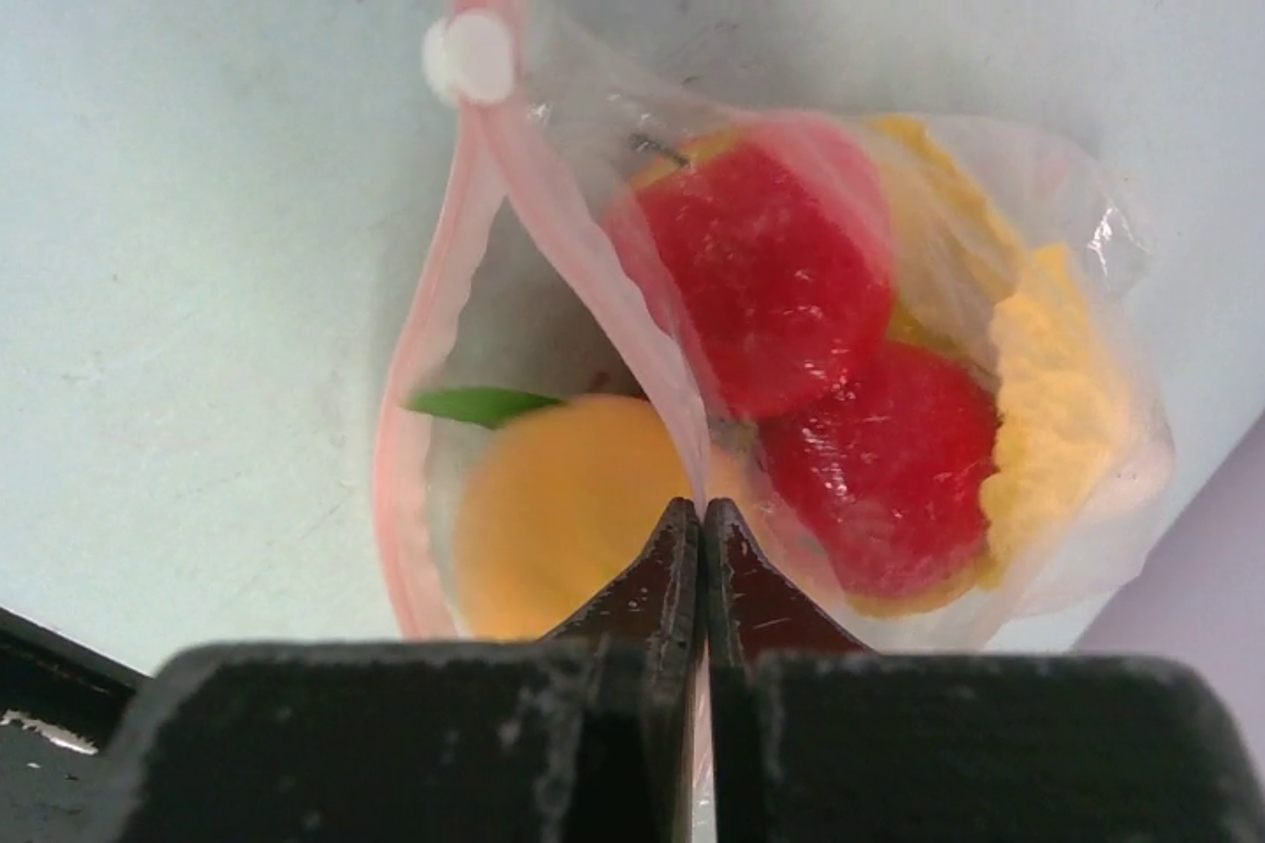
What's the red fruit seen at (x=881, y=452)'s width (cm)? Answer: The span of the red fruit seen at (x=881, y=452) from edge to edge is 6.0 centimeters.
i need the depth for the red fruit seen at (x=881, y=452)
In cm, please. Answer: The camera's distance to the red fruit seen at (x=881, y=452) comes out to 19.8 centimeters.
